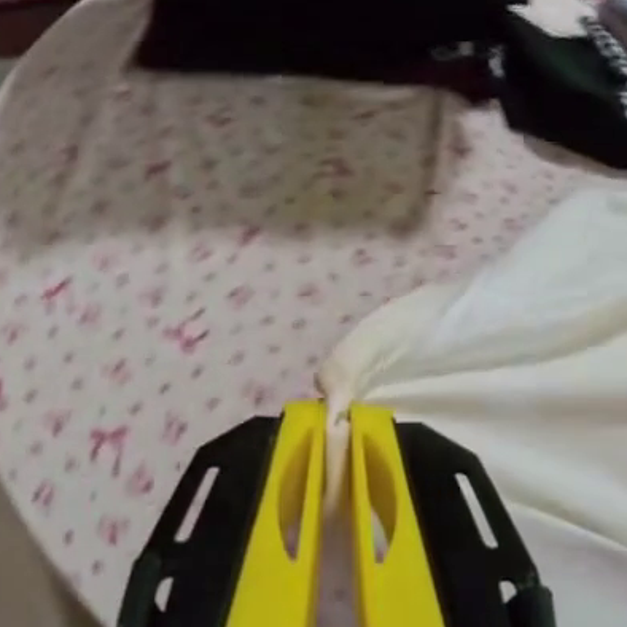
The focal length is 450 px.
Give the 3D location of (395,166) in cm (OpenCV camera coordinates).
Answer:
(7.2, -13.5, 39.7)

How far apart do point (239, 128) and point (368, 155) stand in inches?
4.59

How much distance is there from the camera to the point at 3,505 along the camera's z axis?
863 mm

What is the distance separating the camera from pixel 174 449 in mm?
260

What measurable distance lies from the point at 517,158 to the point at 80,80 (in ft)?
1.494

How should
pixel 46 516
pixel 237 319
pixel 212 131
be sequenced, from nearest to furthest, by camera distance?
1. pixel 46 516
2. pixel 237 319
3. pixel 212 131

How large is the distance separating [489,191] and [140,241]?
30.8 cm

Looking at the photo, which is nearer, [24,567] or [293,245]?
[293,245]

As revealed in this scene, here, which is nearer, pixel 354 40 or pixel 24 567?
pixel 354 40

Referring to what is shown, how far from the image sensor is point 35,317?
28.8 centimetres

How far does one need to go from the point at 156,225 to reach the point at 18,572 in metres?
0.989

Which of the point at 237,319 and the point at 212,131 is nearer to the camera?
the point at 237,319

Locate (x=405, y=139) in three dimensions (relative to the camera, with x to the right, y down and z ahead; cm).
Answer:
(8.5, -17.0, 41.7)

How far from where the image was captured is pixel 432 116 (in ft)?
1.449

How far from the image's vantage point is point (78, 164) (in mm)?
354

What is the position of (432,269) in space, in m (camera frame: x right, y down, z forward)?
(0.093, -0.037, 0.349)

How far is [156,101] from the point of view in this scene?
0.399 meters

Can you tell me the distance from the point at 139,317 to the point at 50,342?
66 millimetres

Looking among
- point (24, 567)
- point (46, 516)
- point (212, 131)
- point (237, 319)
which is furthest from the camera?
point (24, 567)

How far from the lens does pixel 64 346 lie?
28.1 centimetres

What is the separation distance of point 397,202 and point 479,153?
0.424ft

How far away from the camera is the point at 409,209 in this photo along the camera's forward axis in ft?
1.230

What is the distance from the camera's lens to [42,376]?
269 mm
